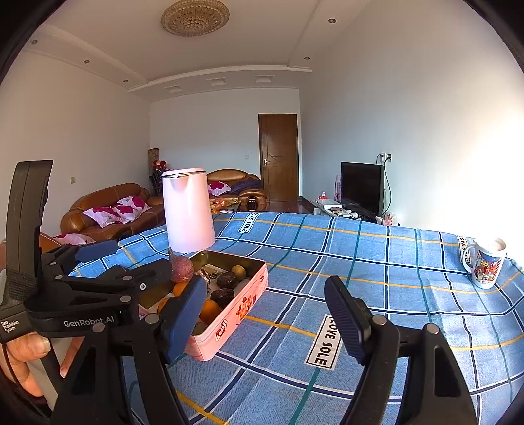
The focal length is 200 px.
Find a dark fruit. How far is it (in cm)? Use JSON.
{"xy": [228, 280], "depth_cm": 33.6}
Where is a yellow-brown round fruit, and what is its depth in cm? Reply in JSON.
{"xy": [212, 309], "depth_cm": 25.7}
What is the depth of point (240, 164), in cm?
428.5
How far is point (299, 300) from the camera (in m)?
0.306
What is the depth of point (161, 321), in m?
0.070
